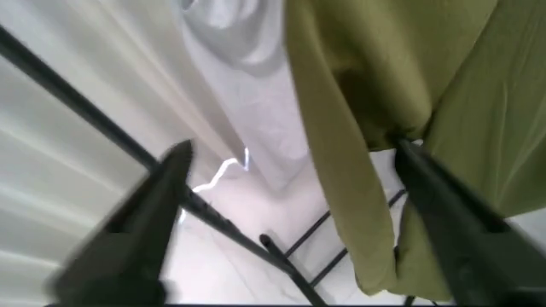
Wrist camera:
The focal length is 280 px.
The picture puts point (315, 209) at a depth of 1.147 m.
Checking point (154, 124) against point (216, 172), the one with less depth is point (154, 124).
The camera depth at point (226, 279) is 1.105 m.
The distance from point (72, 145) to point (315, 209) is 0.899 m.
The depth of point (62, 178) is 0.915 m.
